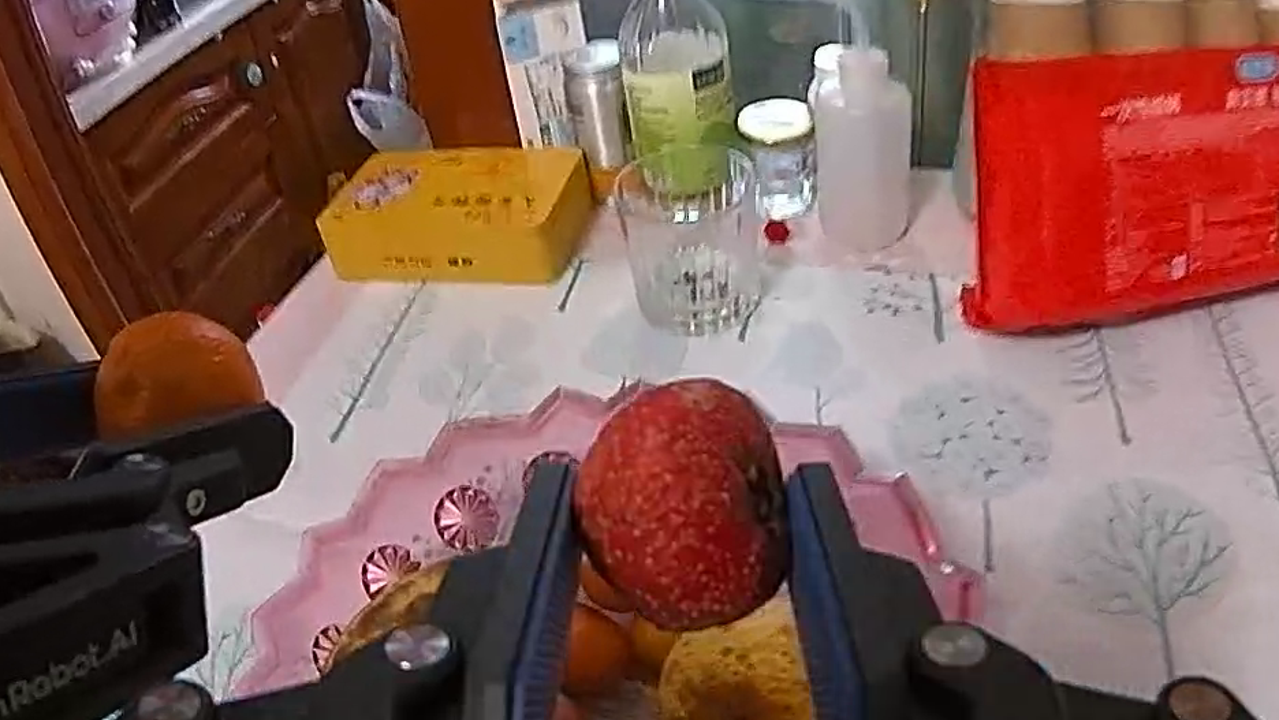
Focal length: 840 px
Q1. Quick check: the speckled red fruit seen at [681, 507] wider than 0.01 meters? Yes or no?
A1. yes

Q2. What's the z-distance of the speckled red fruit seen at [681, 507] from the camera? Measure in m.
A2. The estimated depth of the speckled red fruit seen at [681, 507] from the camera is 0.102 meters.

